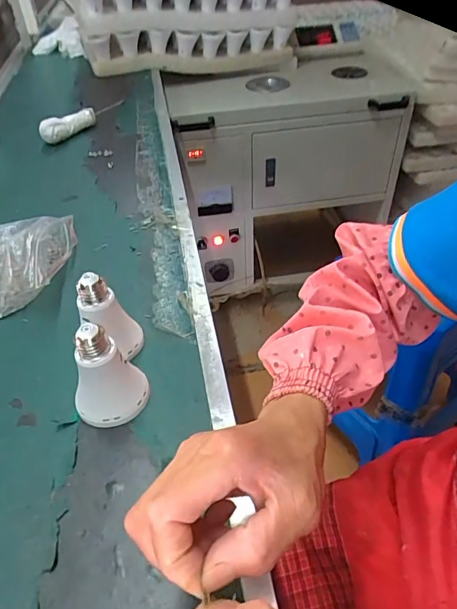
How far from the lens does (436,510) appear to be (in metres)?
0.388

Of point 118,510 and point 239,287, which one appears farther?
point 239,287

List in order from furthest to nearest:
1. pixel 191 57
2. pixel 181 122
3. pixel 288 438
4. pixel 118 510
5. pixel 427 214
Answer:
pixel 191 57 > pixel 181 122 > pixel 427 214 > pixel 118 510 > pixel 288 438

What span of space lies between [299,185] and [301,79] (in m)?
0.285

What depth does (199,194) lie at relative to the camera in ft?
3.984

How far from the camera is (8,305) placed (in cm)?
49.5

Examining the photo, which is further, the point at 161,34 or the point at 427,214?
the point at 161,34

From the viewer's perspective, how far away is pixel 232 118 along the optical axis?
112.5 cm

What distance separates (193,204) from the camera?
123.7 centimetres

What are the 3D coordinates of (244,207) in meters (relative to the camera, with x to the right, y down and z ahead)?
(0.045, -0.282, 1.293)

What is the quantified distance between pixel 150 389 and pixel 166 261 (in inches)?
7.88

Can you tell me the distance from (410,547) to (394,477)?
0.260ft

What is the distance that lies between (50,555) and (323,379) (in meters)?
0.230

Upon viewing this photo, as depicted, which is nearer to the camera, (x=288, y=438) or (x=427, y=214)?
(x=288, y=438)

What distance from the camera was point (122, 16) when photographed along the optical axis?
3.577 feet

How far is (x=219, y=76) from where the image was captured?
4.113ft

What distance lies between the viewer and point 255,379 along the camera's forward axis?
1.370 meters

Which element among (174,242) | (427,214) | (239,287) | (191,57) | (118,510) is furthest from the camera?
(239,287)

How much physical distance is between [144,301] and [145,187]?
0.882ft

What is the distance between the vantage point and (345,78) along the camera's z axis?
124.5 cm

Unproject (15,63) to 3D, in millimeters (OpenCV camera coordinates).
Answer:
(-690, -782, 1439)

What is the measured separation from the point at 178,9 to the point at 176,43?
0.247 feet

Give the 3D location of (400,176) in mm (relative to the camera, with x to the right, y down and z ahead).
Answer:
(506, -376, 1308)
